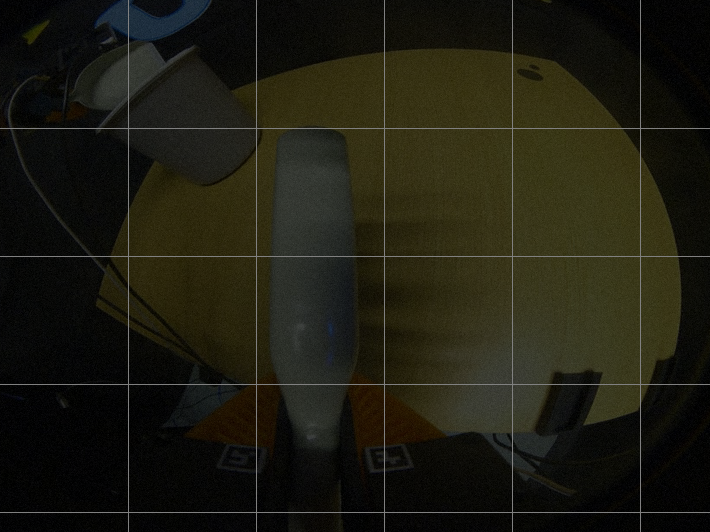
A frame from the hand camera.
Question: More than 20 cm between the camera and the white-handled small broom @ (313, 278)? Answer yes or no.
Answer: no

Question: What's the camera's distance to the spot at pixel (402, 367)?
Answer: The depth is 24.4 cm.

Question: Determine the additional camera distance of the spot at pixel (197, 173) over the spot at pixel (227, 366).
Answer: Roughly 6.4 cm farther from the camera.

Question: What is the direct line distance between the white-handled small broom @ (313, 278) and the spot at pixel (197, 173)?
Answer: Best guess: 38.7 cm.

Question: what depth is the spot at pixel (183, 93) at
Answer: It's roughly 22.2 cm from the lens.

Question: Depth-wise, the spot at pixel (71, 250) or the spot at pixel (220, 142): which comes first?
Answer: The nearer one is the spot at pixel (220, 142).

